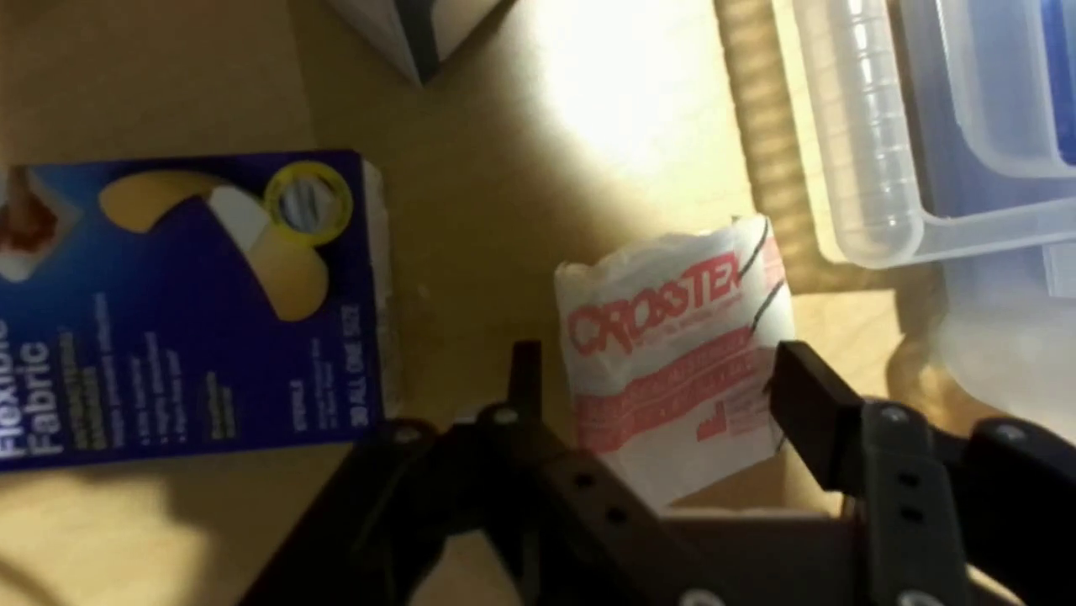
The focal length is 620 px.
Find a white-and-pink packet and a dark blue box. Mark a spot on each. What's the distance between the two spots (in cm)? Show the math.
White-and-pink packet: pixel (672, 320), depth ~ 15.6 cm
Dark blue box: pixel (186, 312), depth ~ 14.4 cm
Difference in the image plane ~ 11.6 cm
Depth difference = 15.6 - 14.4 = 1.2 cm
Straight-line distance = sqrt(difference in the image plane**2 + depth difference**2) = sqrt(11.6**2 + 1.2**2) = 11.7 cm
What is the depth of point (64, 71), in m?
0.166
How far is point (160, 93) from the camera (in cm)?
16.9
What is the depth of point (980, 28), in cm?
15.7
